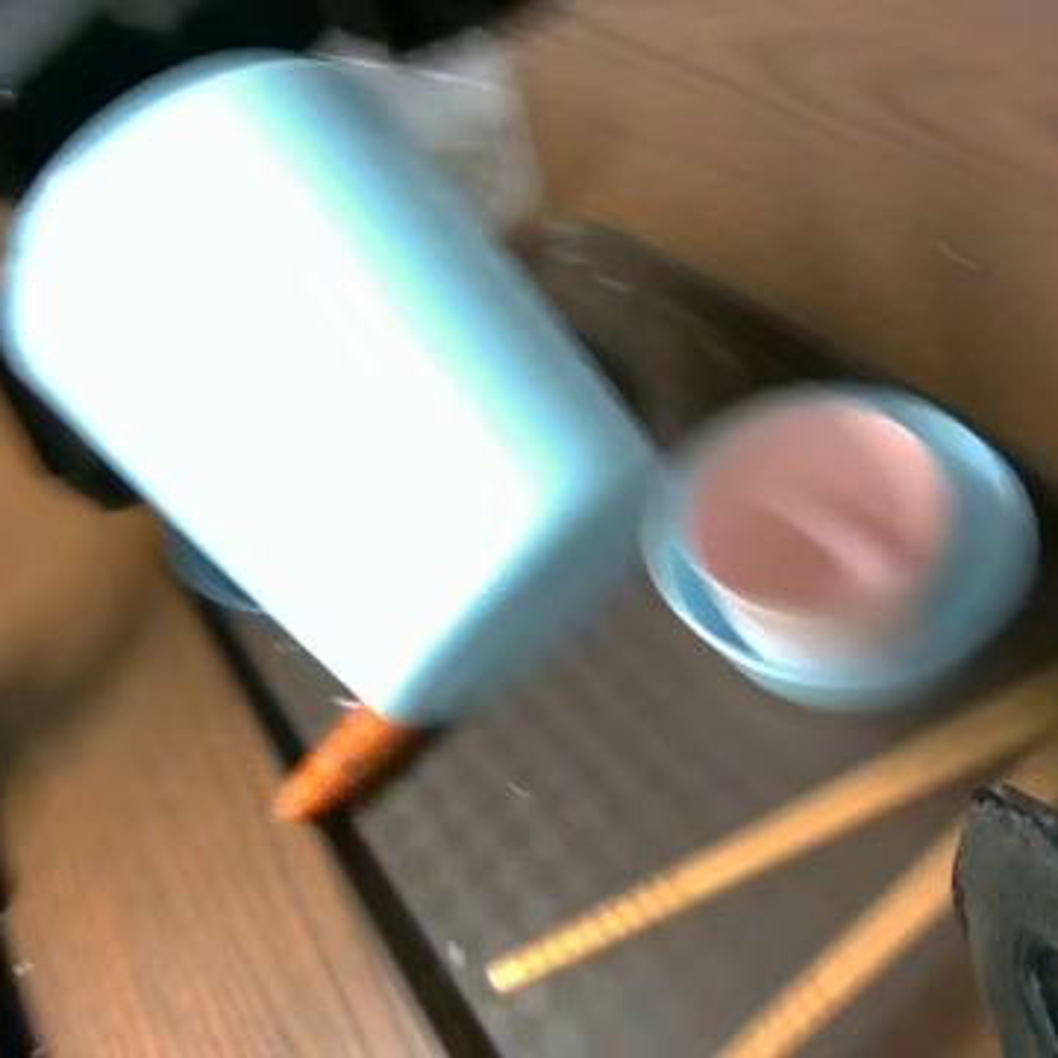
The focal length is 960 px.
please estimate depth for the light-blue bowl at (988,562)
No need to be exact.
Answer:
30 cm.
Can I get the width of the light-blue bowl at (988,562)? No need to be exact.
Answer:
11 cm.
